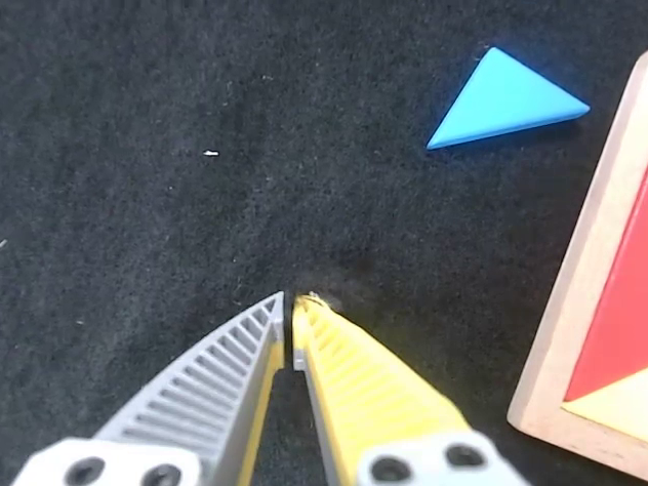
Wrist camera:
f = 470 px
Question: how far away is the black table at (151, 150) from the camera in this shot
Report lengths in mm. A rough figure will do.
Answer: 142 mm

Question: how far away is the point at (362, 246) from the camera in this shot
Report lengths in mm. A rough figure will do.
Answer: 142 mm

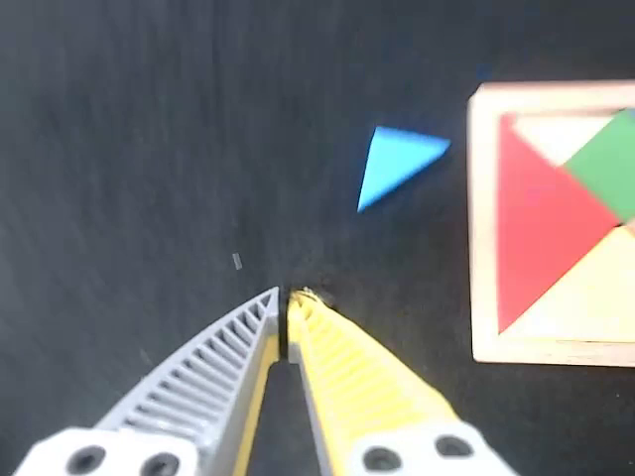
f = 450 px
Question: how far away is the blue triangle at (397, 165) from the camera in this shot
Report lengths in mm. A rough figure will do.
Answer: 206 mm

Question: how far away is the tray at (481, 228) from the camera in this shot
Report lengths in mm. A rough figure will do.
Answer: 199 mm

